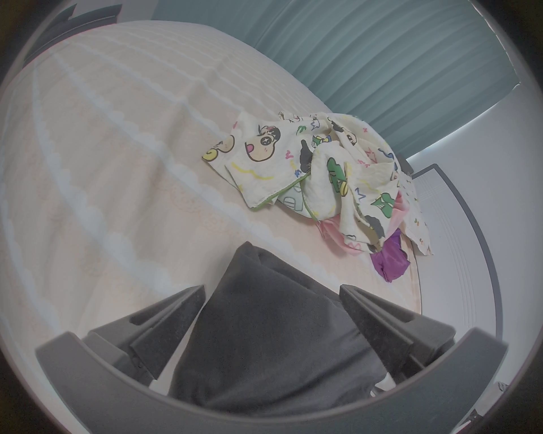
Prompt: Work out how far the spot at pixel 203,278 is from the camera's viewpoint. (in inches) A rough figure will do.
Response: 4 inches.

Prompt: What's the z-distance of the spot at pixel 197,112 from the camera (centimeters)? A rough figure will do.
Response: 15 centimeters.

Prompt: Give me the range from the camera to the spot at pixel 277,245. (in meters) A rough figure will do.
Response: 0.14 meters.

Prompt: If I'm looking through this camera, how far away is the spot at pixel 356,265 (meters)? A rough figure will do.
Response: 0.22 meters.

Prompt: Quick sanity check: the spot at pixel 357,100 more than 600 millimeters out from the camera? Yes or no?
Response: Yes.

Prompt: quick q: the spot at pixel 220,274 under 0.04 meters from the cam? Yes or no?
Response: No.

